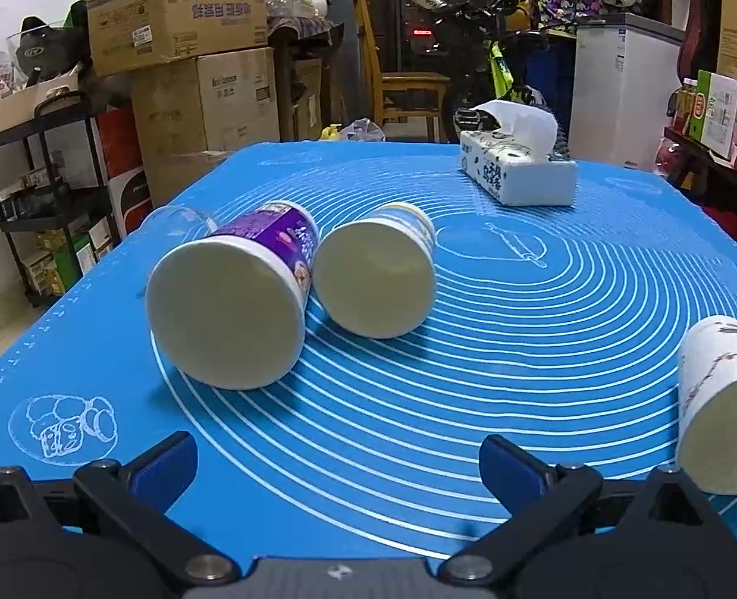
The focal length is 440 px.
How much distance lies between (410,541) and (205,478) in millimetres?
92

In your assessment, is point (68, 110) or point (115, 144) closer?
point (68, 110)

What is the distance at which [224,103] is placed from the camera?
3.413 ft

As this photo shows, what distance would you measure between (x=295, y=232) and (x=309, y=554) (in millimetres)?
172

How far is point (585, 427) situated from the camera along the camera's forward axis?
7.66 inches

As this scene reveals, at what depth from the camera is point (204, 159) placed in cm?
103.7

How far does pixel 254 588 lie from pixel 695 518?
3.29 inches

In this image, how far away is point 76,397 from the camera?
21.1 centimetres

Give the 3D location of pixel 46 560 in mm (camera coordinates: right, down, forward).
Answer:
(-49, 39, 46)

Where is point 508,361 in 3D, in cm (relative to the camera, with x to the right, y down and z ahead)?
(7.9, 3.4, 23.9)

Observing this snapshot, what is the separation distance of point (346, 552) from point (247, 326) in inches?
4.36

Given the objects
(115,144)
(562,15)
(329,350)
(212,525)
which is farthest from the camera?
(562,15)

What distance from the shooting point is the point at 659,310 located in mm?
281

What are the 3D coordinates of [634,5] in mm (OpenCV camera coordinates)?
(1280, -1418, 1472)

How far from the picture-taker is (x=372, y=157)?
0.590 metres

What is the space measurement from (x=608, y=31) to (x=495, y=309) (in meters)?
1.638

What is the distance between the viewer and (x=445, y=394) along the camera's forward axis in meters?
0.218

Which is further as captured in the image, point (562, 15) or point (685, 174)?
point (562, 15)

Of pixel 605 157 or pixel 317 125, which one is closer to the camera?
pixel 605 157

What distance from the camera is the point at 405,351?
0.810 ft

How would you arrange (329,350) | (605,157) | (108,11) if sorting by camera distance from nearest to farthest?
(329,350)
(108,11)
(605,157)

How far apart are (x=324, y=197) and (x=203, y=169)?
2.413 feet

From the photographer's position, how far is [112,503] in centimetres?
6.8
